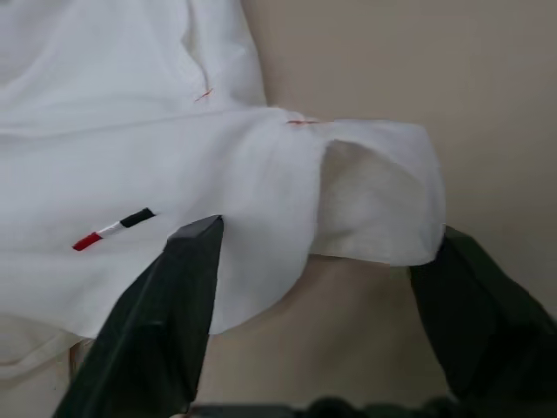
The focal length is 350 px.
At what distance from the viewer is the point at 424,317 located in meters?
0.08

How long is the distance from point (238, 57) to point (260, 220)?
89 millimetres

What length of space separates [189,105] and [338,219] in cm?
8.9

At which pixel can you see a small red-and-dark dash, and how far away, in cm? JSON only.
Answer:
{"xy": [112, 228], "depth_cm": 12.8}

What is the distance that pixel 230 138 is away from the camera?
10.8 cm

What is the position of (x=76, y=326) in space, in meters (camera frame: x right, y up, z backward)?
(-0.079, -0.045, -0.131)

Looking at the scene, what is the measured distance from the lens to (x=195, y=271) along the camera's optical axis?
73mm

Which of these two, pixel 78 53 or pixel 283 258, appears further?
pixel 78 53

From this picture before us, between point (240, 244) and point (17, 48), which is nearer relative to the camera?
point (240, 244)

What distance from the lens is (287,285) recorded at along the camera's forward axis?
0.337ft

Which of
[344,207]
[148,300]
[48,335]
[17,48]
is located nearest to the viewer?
[148,300]

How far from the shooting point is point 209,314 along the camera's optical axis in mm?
84

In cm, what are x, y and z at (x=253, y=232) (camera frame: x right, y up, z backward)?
(-0.7, -0.7, -10.2)

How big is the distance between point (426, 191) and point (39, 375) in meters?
0.16

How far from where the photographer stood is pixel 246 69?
151 millimetres

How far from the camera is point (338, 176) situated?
8.5 centimetres

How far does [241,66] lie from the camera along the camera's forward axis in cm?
15.0
